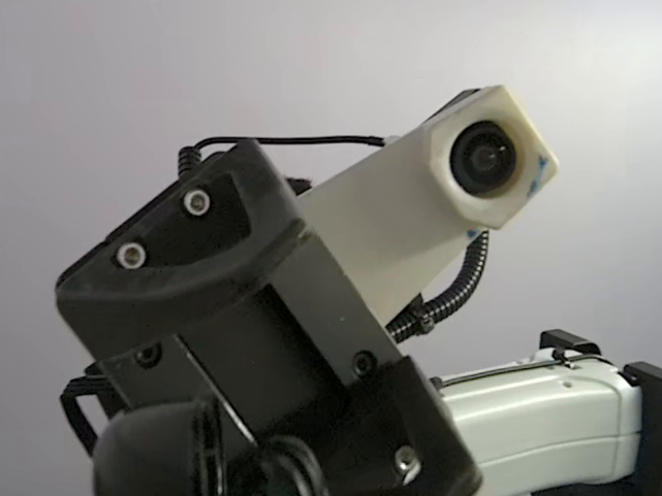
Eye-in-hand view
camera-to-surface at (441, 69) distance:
76.8 cm.
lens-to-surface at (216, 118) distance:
74.6 cm.
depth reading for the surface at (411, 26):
76.4 cm.
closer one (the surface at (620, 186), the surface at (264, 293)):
The surface at (264, 293).
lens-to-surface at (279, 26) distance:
74.9 cm.
